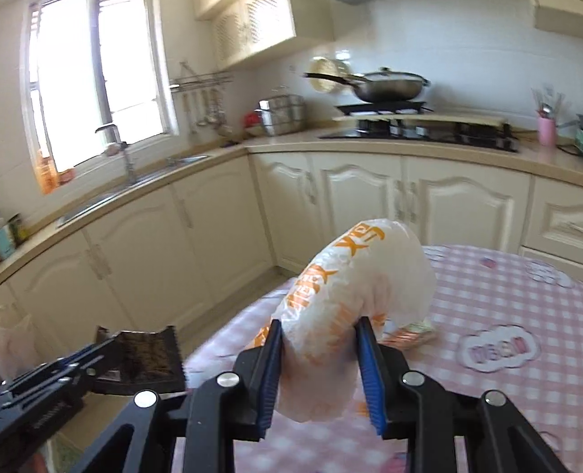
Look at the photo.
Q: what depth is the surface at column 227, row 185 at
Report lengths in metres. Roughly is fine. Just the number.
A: 1.3
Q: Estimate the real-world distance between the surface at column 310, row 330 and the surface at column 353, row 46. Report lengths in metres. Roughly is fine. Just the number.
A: 1.6
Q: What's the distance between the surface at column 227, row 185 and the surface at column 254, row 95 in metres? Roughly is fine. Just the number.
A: 1.0
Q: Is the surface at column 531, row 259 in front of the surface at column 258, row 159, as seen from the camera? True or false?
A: True
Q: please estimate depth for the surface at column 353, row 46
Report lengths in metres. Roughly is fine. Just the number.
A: 1.3
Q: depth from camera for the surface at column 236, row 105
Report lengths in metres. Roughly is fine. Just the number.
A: 1.8
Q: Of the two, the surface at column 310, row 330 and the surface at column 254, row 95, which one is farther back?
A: surface at column 254, row 95
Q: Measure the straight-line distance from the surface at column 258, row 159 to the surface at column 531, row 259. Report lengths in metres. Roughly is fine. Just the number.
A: 1.2
